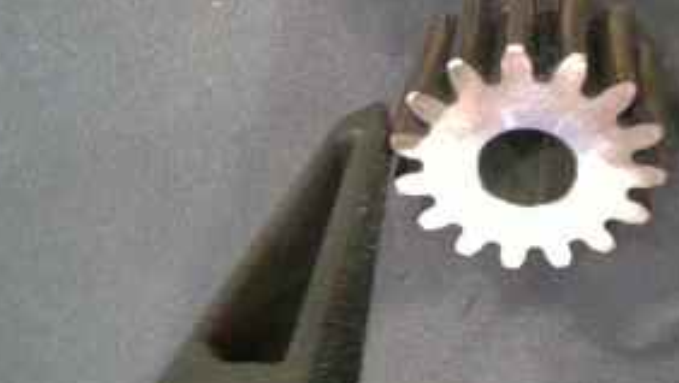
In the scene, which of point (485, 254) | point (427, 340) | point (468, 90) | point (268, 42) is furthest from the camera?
point (427, 340)

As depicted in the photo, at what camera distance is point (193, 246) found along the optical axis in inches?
6.98

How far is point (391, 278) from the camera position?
17.1cm

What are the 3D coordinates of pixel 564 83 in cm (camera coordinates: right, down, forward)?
(3.1, -1.5, 10.4)

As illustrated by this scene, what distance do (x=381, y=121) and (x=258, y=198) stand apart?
45 millimetres

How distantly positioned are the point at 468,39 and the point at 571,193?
2.8 cm

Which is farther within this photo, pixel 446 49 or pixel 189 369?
pixel 446 49

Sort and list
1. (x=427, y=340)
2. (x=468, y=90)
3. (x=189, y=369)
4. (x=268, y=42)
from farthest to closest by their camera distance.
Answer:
1. (x=427, y=340)
2. (x=268, y=42)
3. (x=468, y=90)
4. (x=189, y=369)

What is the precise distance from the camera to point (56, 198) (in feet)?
0.579

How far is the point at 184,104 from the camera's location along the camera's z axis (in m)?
0.153

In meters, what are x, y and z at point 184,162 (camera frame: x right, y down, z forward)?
(-0.029, -0.006, 0.162)

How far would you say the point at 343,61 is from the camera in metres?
0.138

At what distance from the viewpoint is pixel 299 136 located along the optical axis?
151 mm

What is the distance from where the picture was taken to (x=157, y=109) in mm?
155

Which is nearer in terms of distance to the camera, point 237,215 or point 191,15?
point 191,15

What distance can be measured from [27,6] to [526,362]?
12.4 cm

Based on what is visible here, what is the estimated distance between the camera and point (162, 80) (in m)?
0.151

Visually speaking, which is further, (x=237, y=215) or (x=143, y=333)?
(x=143, y=333)

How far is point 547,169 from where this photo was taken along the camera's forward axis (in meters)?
0.118

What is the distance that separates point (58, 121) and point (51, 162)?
0.011 meters

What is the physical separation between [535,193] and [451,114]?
0.021m

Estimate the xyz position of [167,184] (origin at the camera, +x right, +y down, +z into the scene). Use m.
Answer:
(-0.033, -0.002, 0.167)

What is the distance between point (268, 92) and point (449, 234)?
46 millimetres
